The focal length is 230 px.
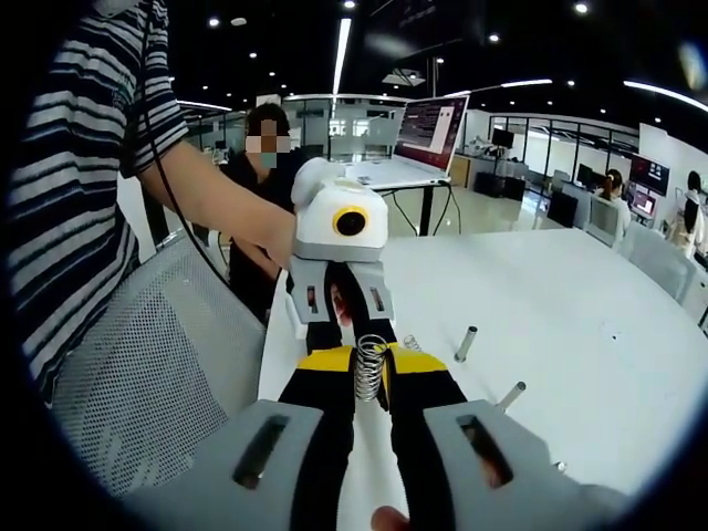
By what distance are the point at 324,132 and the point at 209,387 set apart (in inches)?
222.87

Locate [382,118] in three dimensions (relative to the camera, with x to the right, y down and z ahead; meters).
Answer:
(0.417, -3.104, 4.818)

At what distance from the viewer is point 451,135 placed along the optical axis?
0.557 m

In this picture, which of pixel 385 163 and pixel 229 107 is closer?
pixel 385 163

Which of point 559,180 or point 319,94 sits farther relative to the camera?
point 319,94

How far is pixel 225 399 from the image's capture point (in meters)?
0.188

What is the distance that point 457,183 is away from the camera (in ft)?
14.899

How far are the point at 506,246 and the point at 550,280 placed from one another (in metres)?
0.203

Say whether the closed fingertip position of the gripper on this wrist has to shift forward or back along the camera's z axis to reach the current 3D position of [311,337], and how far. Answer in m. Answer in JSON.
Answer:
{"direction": "forward", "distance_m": 0.027}

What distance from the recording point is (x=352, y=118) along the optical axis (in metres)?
4.837

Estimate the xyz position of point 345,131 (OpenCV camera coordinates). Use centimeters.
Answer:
(-42.7, -280.8, 490.5)

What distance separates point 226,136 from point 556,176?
716.2 cm

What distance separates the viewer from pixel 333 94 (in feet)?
15.440

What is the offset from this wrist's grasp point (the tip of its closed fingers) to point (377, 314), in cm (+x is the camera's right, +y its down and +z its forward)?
(0.7, -1.3, 5.4)

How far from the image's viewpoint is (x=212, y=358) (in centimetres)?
20.3

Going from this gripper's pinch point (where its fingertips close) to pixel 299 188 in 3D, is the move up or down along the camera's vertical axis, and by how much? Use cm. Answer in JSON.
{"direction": "up", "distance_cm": 11.5}

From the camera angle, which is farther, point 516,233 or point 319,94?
point 319,94

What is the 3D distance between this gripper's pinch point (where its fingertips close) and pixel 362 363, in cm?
1.0

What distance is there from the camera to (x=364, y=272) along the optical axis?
0.203 meters

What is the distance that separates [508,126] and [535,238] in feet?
18.387

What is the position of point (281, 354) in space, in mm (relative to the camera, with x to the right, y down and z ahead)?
(-111, 137, 281)

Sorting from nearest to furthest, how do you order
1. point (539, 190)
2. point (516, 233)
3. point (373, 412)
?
1. point (373, 412)
2. point (516, 233)
3. point (539, 190)

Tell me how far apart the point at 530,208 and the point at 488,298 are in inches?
179.42

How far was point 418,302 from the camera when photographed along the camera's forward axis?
399mm

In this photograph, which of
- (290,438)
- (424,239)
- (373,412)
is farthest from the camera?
(424,239)

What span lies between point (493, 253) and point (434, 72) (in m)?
0.651

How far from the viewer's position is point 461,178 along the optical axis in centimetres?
447.2
